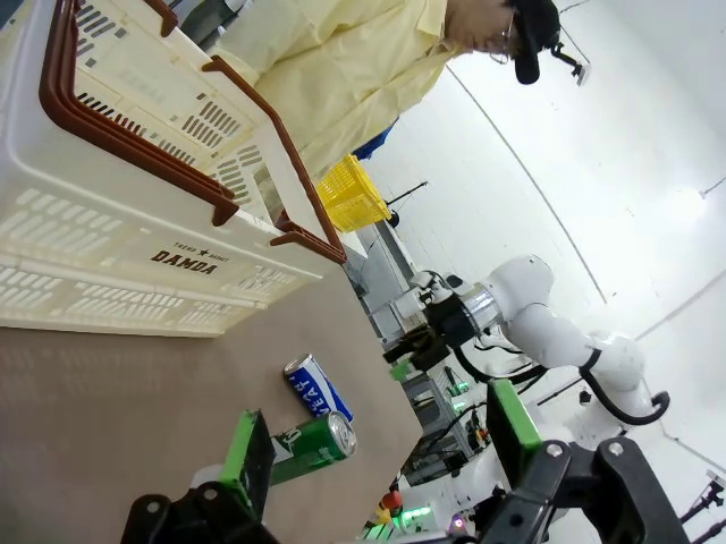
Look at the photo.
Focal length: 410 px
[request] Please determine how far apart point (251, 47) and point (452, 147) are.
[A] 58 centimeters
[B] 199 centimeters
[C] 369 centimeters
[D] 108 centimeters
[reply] [C]
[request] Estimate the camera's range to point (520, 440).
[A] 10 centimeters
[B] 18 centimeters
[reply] [A]
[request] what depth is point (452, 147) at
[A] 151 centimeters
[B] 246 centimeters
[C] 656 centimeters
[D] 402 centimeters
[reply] [D]
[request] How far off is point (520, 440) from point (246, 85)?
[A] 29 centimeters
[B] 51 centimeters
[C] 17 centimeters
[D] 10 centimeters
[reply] [B]
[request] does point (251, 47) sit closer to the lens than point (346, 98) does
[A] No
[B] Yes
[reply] [B]
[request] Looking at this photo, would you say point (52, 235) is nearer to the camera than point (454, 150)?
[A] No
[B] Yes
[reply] [B]
